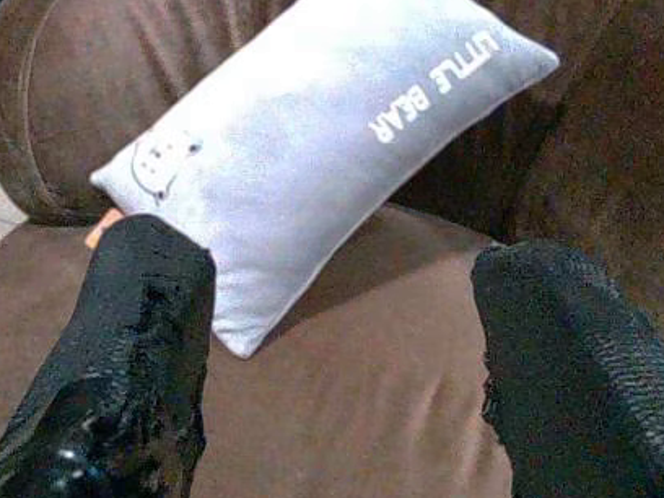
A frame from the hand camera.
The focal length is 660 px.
Tell me which of the spot at (601, 420) and the sofa pillow at pixel (321, 127) is more distant from the lens.
Answer:
The sofa pillow at pixel (321, 127)
Range to the spot at (264, 324)? A rough figure will do.
Answer:
602mm
Measure the straight-line distance from the sofa pillow at pixel (321, 127) to the spot at (601, 420). A rough figure will do.
Answer:
548mm
Estimate how far from the lens the spot at (436, 54) is. A rough figure will do.
Answer:
618mm
Pick the farther one: the spot at (236, 435) or the spot at (144, 332).
Answer:
The spot at (236, 435)
how far is it the spot at (228, 147) to the spot at (436, 54)
A rough figure will do.
Answer:
215mm
Where along the depth axis is the spot at (228, 147), counting from the camera? A rough figure will do.
Answer:
608mm
distance from camera to the spot at (279, 241)? A rough figure will do.
Answer:
593mm
